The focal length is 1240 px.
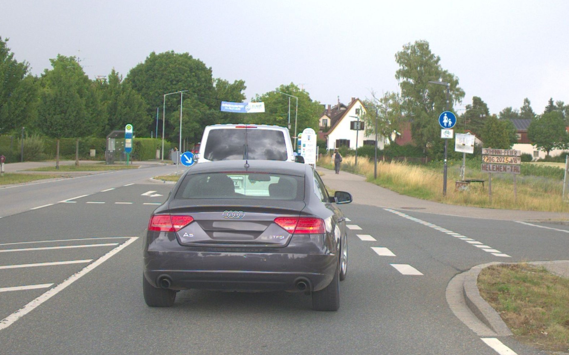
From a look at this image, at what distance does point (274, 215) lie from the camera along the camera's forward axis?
34.4 feet

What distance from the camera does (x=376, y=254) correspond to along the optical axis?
18452 mm

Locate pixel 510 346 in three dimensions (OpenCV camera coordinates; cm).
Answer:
(175, 131, 964)

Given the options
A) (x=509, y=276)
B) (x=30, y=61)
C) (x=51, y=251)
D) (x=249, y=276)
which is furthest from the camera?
(x=30, y=61)

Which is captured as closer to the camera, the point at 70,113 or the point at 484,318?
the point at 484,318

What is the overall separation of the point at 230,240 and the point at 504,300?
10.3 ft

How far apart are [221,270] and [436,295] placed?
3489 millimetres

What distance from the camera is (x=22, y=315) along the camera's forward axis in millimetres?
11013

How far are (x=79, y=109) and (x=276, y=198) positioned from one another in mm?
68202

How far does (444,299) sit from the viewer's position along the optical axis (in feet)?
42.1

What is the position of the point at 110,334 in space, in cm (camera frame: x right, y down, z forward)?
(-141, 126, 1005)

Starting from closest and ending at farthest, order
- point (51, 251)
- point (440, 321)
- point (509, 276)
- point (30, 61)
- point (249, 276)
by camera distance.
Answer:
1. point (249, 276)
2. point (440, 321)
3. point (509, 276)
4. point (51, 251)
5. point (30, 61)

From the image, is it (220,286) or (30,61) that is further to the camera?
(30,61)

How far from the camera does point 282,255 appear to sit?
10489 mm

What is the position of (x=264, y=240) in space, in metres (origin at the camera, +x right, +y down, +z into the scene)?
(-0.17, 0.54, 10.55)

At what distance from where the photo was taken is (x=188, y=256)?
10.5 metres

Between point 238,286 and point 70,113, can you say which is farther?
point 70,113

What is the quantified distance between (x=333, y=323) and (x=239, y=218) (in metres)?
1.28

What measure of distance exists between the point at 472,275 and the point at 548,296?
9.52 feet

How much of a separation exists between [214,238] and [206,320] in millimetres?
828

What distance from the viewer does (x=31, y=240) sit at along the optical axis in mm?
19615

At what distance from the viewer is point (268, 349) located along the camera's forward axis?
30.8ft

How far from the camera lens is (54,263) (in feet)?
52.3
